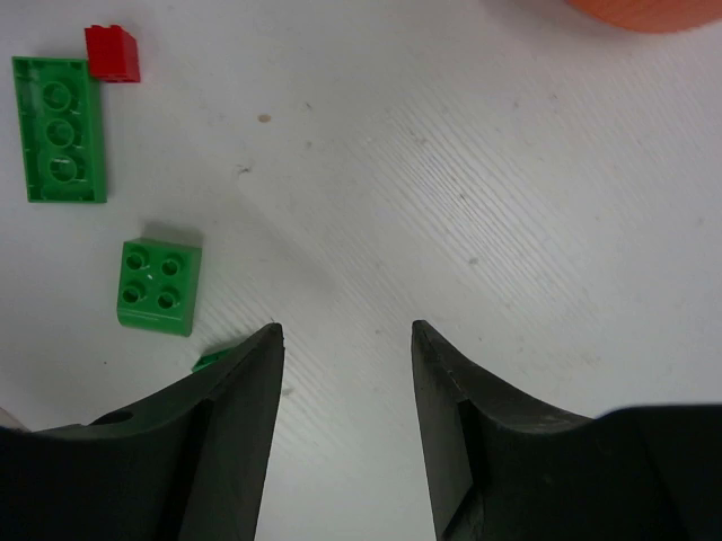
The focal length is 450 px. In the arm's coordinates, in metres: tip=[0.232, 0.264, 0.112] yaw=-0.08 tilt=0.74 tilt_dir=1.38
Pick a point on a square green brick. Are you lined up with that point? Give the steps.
Square green brick: at (159, 271)
Spot straight below the gripper: (338, 287)
Error right in the picture ≈ -0.084 m
Error up in the picture ≈ 0.013 m
Picture right, in the arm's axes = (cos(yaw), sin(yaw)) = (cos(-0.08), sin(-0.08)) = (0.997, -0.080)
Picture up, in the arm's axes = (-sin(yaw), cos(yaw)) = (0.080, 0.997)
Move = error right * picture right + error up * picture up = -0.084 * (0.997, -0.080) + 0.013 * (0.080, 0.997) = (-0.083, 0.020) m
Target = tip + move = (0.232, 0.264) + (-0.083, 0.020) = (0.149, 0.284) m
Length of the move = sqrt((-0.083)^2 + 0.020^2) = 0.085 m
Lined up (within 0.02 m)? 0.085 >= 0.02, so no
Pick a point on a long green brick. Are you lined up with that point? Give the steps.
Long green brick: at (59, 95)
Spot straight below the gripper: (338, 287)
Error right in the picture ≈ -0.126 m
Error up in the picture ≈ 0.095 m
Picture right, in the arm's axes = (cos(yaw), sin(yaw)) = (cos(-0.08), sin(-0.08)) = (0.997, -0.080)
Picture up, in the arm's axes = (-sin(yaw), cos(yaw)) = (0.080, 0.997)
Move = error right * picture right + error up * picture up = -0.126 * (0.997, -0.080) + 0.095 * (0.080, 0.997) = (-0.118, 0.105) m
Target = tip + move = (0.232, 0.264) + (-0.118, 0.105) = (0.114, 0.369) m
Length of the move = sqrt((-0.118)^2 + 0.105^2) = 0.158 m
Lined up (within 0.02 m)? 0.158 >= 0.02, so no
